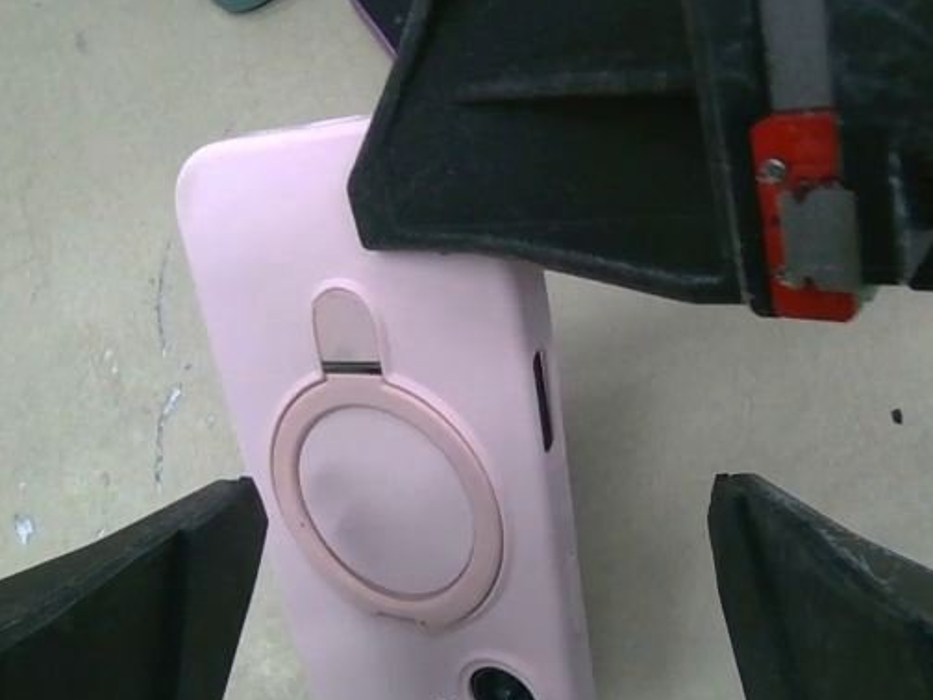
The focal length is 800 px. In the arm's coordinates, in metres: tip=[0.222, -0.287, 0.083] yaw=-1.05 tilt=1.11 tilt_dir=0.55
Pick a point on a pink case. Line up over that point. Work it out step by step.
Pink case: at (422, 547)
Spot straight below the gripper: (488, 494)
Offset right in the picture ≈ -0.014 m
Offset up in the picture ≈ -0.009 m
Picture right, in the arm's axes = (cos(yaw), sin(yaw)) = (cos(-1.05), sin(-1.05)) = (0.498, -0.867)
Picture up, in the arm's axes = (-sin(yaw), cos(yaw)) = (0.867, 0.498)
Move = offset right · picture right + offset up · picture up = -0.014 · (0.498, -0.867) + (-0.009) · (0.867, 0.498) = (-0.015, 0.008) m
Target = tip + move = (0.222, -0.287) + (-0.015, 0.008) = (0.207, -0.279) m
Distance to move = √((-0.015)² + 0.008²) = 0.017 m
Already lined up (within 0.02 m)? 0.017 < 0.02, so yes
